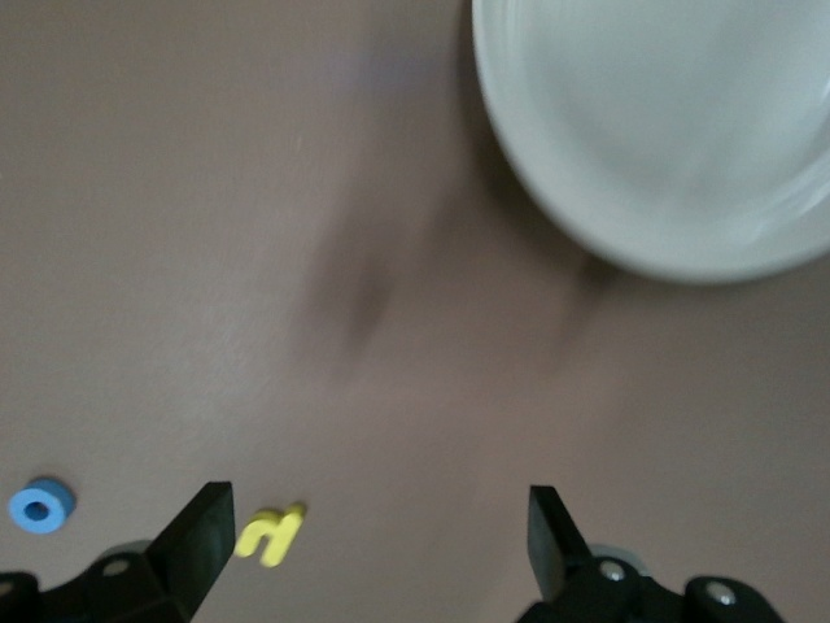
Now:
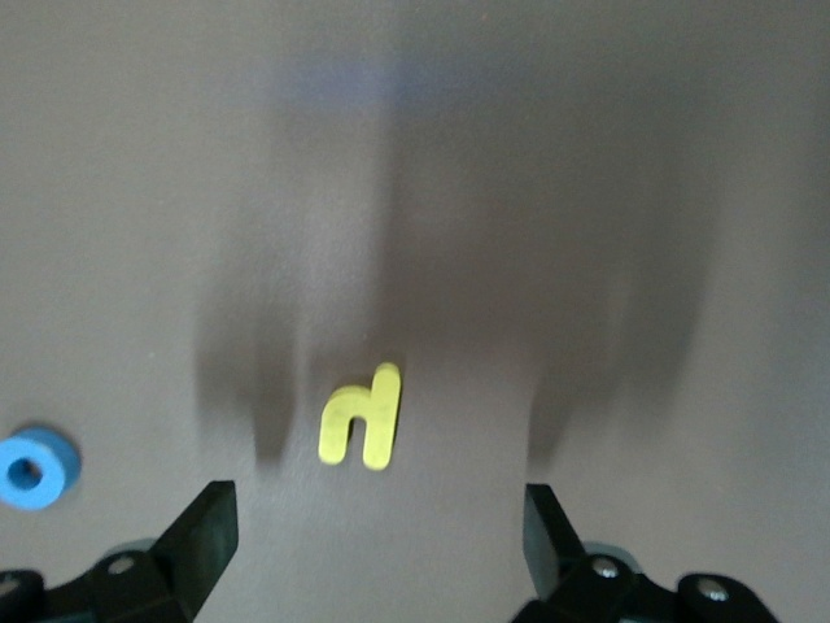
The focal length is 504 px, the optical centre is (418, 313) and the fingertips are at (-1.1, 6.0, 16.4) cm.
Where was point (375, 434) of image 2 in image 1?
[274, 547]
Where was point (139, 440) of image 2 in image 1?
[119, 500]
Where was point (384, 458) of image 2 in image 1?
[277, 561]
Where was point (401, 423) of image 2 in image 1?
[293, 542]
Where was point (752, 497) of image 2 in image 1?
out of view
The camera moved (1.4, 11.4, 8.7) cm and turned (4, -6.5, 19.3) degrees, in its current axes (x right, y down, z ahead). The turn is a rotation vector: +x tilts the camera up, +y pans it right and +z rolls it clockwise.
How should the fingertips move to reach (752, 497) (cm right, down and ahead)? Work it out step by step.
In image 1: out of view, so can't triangulate
Depth ≈ 17.4 cm
Right of the camera ≈ 11.7 cm
Down from the camera ≈ 6.5 cm
From the fingertips = (right, down, depth) - fingertips = (11.7, 6.5, 17.4) - (-1.1, 6.0, 16.4) = (12.8, 0.5, 1.0) cm
Between the fingers? no
